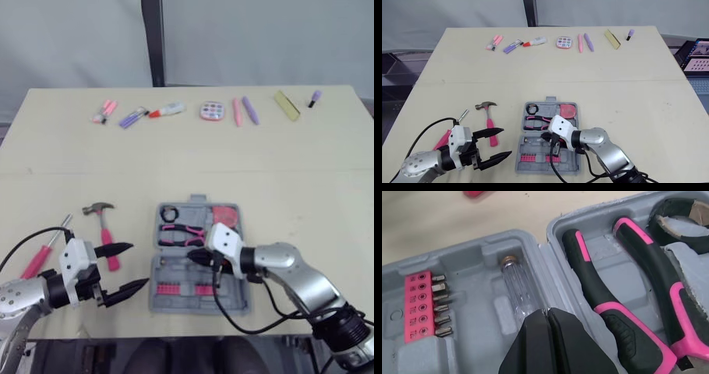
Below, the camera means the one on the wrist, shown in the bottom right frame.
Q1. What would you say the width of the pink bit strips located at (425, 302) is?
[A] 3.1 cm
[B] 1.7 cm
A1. B

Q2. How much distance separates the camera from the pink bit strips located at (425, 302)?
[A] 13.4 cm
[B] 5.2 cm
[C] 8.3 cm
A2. A

